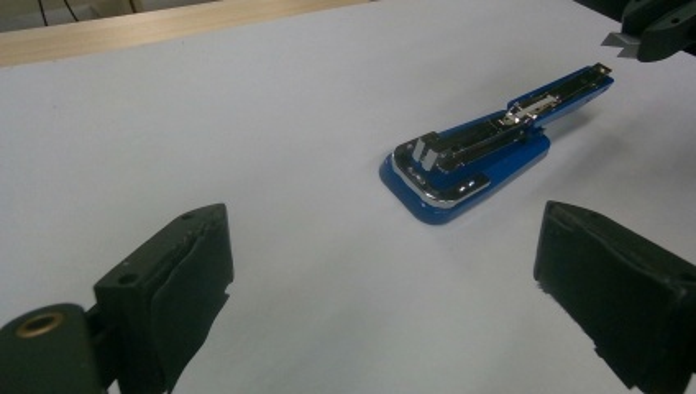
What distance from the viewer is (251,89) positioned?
0.899 ft

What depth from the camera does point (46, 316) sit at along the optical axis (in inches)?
2.40

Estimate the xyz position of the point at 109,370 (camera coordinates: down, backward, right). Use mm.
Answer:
(30, -61, -41)

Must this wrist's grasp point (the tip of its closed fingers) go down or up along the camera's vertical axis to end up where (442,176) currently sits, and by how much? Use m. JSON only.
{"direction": "up", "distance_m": 0.020}

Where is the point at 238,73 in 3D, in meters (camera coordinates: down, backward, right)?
(-0.100, -0.285, -0.088)

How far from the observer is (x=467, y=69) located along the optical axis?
33.6 cm

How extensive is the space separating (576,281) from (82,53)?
0.39m

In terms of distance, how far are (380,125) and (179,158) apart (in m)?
0.14

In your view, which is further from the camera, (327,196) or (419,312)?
(327,196)

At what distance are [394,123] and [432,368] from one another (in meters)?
0.17

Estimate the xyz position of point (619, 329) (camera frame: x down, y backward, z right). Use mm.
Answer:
(25, -66, 51)

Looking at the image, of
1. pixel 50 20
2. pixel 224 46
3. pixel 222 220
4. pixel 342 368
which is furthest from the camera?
pixel 50 20

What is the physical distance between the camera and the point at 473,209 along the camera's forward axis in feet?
0.75

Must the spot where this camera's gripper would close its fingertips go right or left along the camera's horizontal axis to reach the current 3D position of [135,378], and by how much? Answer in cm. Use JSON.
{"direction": "left", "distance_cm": 4.9}

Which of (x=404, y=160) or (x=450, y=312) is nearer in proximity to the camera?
(x=450, y=312)

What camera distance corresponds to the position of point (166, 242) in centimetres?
7.4

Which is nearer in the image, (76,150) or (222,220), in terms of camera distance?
(222,220)

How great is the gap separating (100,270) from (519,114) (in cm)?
26.7

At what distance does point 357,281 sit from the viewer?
0.19m

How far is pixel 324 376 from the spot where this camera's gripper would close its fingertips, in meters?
0.09

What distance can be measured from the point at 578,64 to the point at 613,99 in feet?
0.19

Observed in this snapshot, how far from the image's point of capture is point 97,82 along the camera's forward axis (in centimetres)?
25.5

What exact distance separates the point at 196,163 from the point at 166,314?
0.563 ft

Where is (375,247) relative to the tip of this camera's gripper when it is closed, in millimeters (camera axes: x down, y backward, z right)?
(20, -87, 5)

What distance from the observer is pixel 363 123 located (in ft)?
0.87

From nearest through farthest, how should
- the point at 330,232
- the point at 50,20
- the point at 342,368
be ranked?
1. the point at 342,368
2. the point at 330,232
3. the point at 50,20

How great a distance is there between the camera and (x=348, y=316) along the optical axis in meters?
0.17
